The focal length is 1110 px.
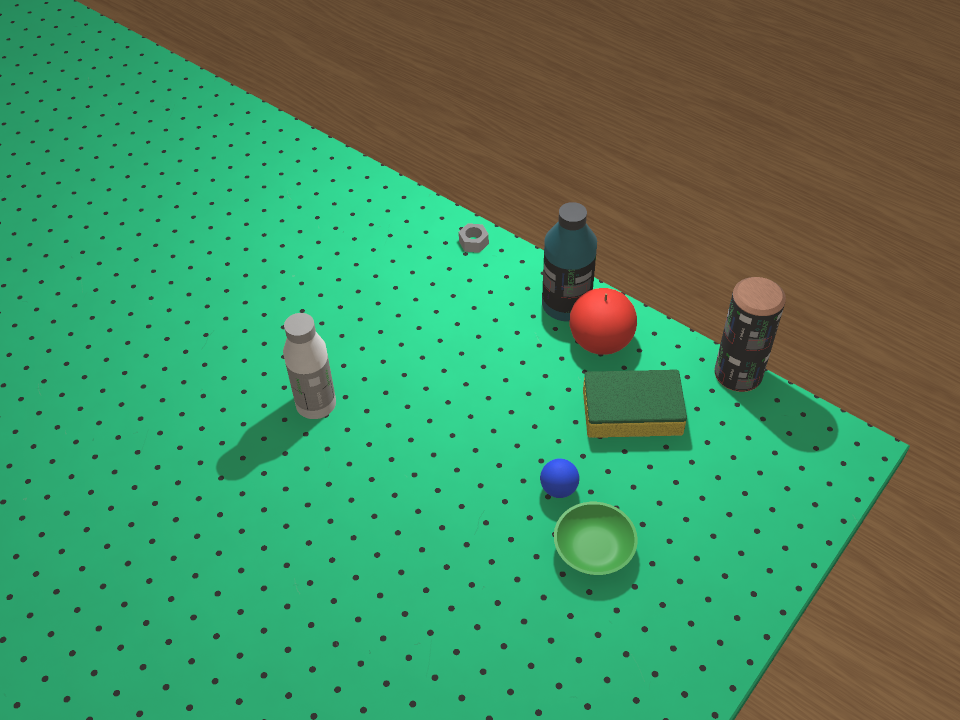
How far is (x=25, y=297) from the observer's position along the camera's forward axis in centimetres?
132.0

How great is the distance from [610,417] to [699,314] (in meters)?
1.219

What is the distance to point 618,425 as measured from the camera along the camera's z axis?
1162 mm

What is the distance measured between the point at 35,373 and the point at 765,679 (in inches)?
48.59

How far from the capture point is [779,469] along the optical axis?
1152mm

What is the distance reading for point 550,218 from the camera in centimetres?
251.0

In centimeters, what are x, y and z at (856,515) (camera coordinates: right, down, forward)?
(37.8, 15.6, 111.6)

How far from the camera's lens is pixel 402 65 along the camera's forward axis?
287.6 cm

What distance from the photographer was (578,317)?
3.988 feet

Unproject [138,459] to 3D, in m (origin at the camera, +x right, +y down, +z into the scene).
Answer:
(-0.360, 0.105, 1.171)

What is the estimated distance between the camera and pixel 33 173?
145.9 centimetres

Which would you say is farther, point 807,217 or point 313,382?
point 807,217

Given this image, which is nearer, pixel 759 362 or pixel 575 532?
pixel 575 532

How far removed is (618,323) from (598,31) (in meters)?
1.949

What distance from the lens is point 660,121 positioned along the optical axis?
271.9 cm

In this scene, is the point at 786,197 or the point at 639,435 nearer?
the point at 639,435

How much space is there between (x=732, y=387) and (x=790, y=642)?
82.6 cm
